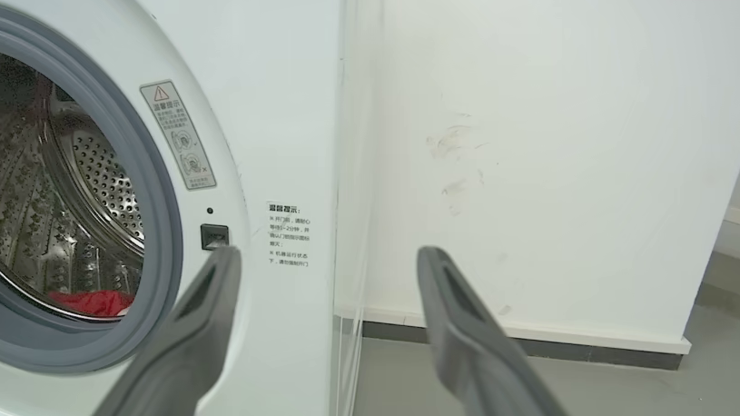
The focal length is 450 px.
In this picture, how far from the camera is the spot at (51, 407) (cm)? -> 43.1 cm
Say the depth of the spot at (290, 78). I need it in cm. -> 28.9 cm
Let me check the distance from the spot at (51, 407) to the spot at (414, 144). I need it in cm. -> 73.2 cm
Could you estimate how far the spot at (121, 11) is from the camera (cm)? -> 29.7 cm
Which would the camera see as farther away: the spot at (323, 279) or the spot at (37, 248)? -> the spot at (37, 248)
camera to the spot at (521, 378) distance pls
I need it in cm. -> 7.7 cm
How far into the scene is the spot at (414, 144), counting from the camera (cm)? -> 91.8 cm
